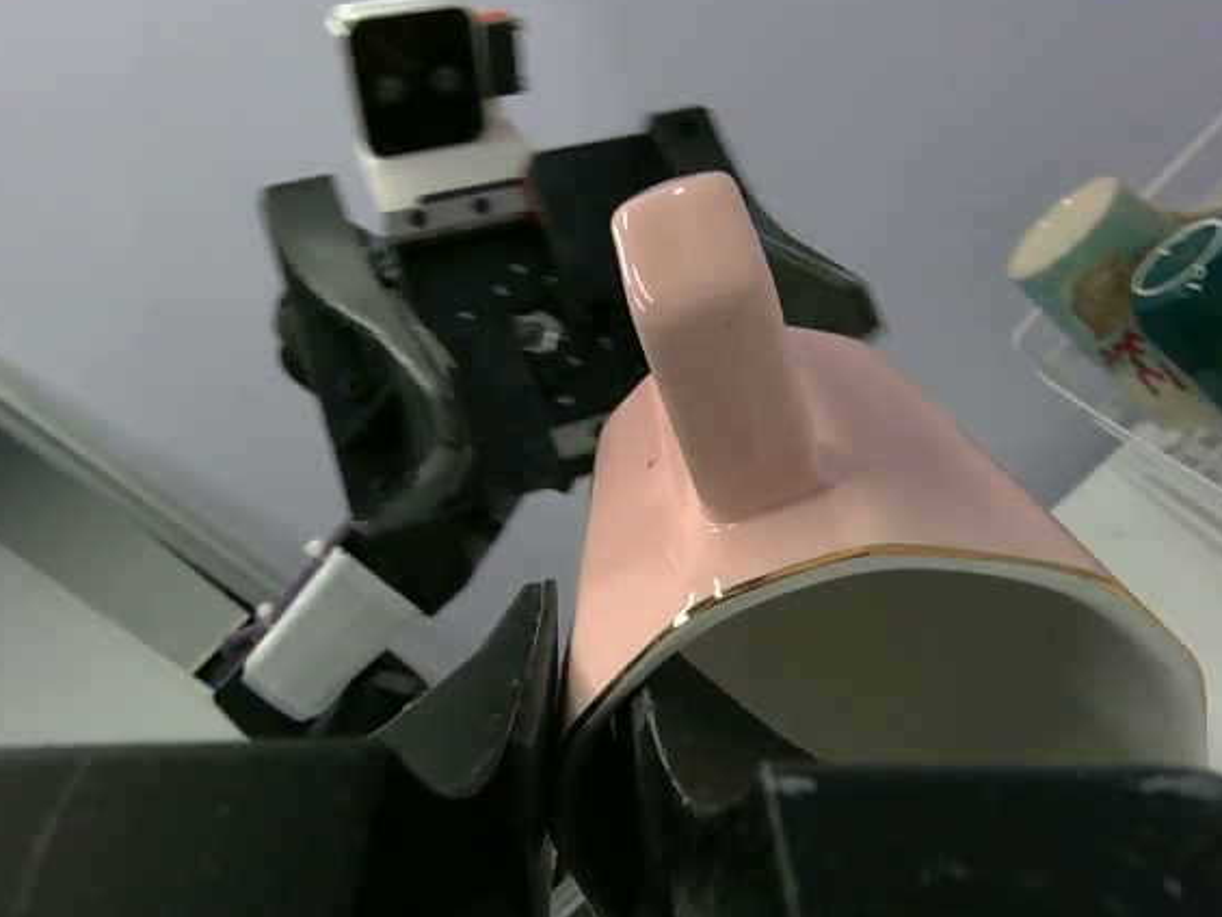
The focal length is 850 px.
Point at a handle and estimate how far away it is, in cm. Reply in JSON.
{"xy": [697, 277], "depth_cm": 9.7}
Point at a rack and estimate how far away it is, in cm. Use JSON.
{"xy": [1212, 470], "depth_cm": 53.1}
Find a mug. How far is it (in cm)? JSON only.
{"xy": [803, 535], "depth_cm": 10.1}
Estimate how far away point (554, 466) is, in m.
0.241
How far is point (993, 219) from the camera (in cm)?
62.3
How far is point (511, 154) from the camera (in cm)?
27.7
